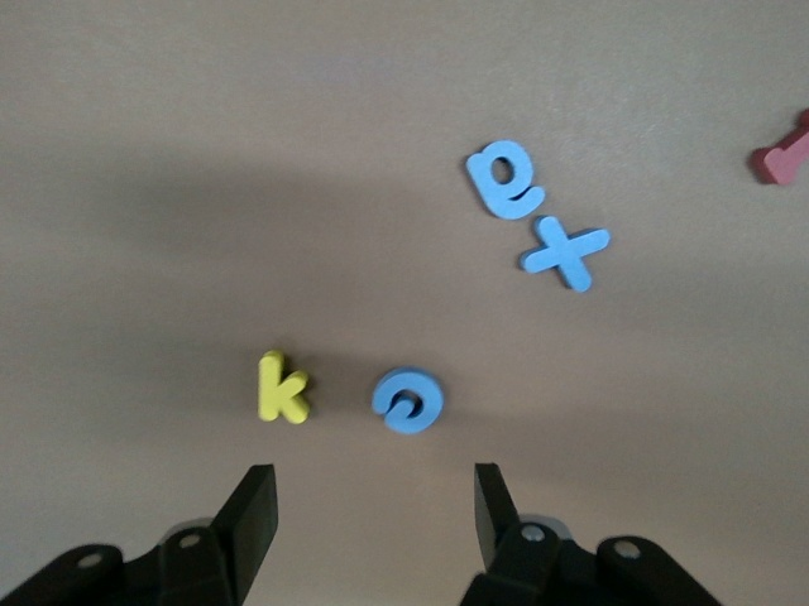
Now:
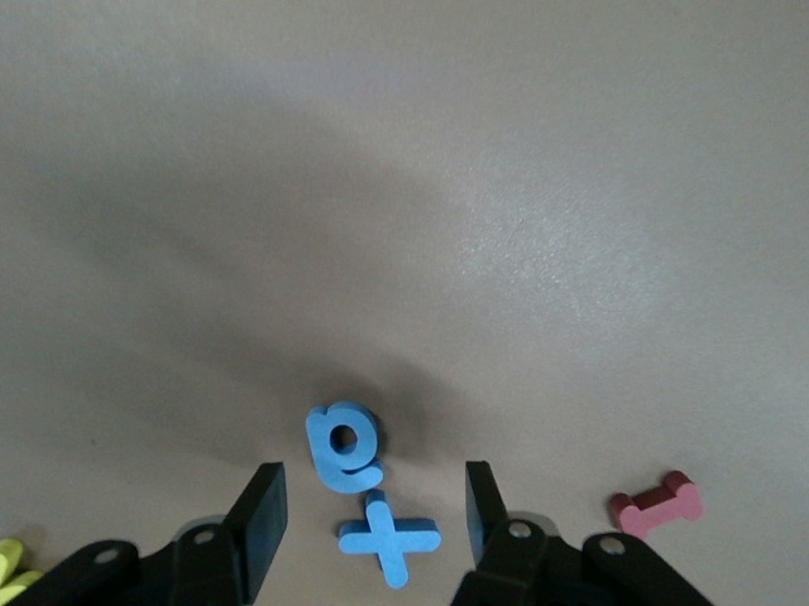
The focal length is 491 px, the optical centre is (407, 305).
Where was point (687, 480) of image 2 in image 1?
out of view
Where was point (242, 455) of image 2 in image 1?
[422, 220]
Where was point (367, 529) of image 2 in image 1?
[544, 248]
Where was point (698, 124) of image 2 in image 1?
out of view
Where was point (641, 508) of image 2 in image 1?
[784, 147]
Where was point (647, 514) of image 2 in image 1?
[792, 150]
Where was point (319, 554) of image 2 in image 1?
[509, 288]
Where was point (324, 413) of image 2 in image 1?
[479, 154]
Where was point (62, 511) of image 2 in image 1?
[300, 315]
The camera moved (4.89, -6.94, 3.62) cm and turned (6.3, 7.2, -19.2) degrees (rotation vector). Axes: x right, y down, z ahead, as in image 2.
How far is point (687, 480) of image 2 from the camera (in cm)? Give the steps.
Same point in image 1: out of view, so can't triangulate
Estimated depth: about 18.6 cm
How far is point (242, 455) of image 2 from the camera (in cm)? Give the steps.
Same point in image 1: (422, 220)
Lens distortion: small
Without the rotation = (422, 220) rotated by (-6.3, -7.2, 19.2) degrees = (379, 273)
Parallax in y = 273 - 455 = -182 px
Pixels from centre = 273 - 305 = -32 px
Depth = (focal length * move down - pixels from centre * move ahead) / parallax = (491 * (-6.94) - (-32) * 3.62) / (-182) = (-3407.54 - (-115.84)) / (-182) = -3291.7 / (-182) = 18.1 cm
